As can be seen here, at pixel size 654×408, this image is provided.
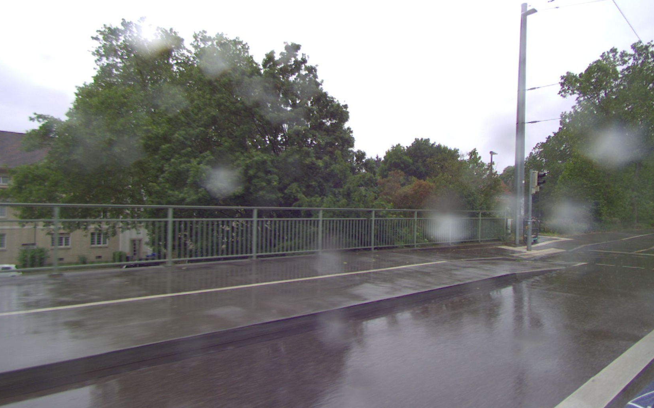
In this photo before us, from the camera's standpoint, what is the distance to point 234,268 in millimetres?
8537

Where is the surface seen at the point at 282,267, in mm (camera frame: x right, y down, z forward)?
(-1005, 1390, 8916)

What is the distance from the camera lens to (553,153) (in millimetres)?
69397

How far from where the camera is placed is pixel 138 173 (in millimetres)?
28209

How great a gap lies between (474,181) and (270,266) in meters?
13.7

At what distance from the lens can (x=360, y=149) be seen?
2162cm

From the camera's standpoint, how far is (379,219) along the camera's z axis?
518 inches

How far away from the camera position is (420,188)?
15.4m

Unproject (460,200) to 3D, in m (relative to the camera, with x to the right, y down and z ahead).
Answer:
(5.92, -0.14, 17.58)

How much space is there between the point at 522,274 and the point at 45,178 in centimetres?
3055

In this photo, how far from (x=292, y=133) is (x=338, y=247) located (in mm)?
5977

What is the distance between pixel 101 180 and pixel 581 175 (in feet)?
114

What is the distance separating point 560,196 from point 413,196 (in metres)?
20.9

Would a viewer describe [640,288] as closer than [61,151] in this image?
Yes

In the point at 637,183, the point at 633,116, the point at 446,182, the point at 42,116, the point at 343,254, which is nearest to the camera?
the point at 343,254

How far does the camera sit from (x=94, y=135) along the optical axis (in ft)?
81.8

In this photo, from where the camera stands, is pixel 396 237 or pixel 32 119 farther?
pixel 32 119

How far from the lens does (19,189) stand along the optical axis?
26.6 metres

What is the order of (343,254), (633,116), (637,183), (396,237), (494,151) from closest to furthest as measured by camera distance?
(343,254)
(396,237)
(494,151)
(633,116)
(637,183)

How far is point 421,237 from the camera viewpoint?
1414 centimetres

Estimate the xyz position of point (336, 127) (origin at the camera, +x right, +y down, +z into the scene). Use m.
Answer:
(0.48, -3.64, 19.69)

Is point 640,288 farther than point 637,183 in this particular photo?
No

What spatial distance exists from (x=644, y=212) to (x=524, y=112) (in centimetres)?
2969
